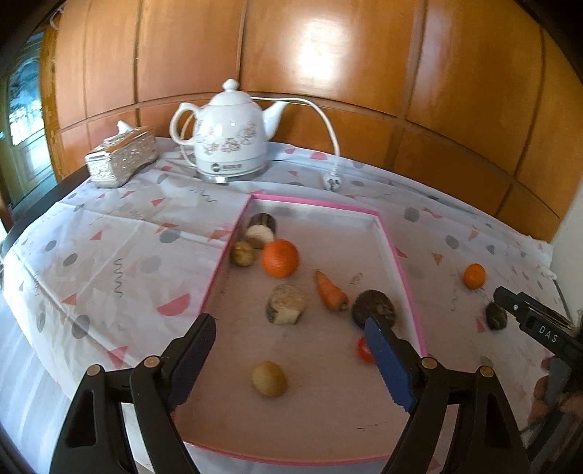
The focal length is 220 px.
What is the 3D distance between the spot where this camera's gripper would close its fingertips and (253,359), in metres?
0.065

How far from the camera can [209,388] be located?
13.9cm

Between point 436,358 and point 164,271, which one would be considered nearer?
point 436,358

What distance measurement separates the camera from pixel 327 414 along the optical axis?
133mm

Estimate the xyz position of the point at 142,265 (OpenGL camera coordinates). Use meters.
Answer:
(-0.173, -0.014, -0.223)

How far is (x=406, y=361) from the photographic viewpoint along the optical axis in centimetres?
6.9

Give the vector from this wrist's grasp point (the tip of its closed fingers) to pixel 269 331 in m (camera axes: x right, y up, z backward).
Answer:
(-0.017, -0.032, -0.052)

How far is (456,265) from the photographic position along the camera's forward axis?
0.949ft

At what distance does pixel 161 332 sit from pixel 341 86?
0.518 meters

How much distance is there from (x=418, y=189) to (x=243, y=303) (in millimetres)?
468

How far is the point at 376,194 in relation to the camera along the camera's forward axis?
1.334 ft

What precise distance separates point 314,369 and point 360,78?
509 millimetres

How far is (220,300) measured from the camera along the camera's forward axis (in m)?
0.199

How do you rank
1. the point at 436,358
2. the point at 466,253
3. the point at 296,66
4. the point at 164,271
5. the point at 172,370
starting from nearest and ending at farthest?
1. the point at 172,370
2. the point at 436,358
3. the point at 164,271
4. the point at 466,253
5. the point at 296,66

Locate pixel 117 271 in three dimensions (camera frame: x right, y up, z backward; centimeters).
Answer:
(-20.8, -2.1, -21.1)

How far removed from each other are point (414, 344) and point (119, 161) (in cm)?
57.4

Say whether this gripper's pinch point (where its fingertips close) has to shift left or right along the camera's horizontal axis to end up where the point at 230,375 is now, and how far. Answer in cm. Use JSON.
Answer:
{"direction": "left", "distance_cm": 4.5}

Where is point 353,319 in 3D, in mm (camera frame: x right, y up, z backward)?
(58, -59, -190)

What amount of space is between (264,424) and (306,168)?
44.4 centimetres

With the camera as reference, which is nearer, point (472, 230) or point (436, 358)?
point (436, 358)

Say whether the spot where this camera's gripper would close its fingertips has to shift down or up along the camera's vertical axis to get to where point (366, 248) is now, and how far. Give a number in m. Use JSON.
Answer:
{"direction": "up", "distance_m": 0.041}

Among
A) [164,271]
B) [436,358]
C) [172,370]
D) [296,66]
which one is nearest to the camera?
[172,370]

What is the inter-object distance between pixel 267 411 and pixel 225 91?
18.05 inches

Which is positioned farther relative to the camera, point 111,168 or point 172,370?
point 111,168

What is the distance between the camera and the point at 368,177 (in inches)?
17.78

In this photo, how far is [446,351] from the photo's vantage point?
17.8 centimetres

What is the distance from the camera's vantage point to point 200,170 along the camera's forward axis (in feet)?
1.250
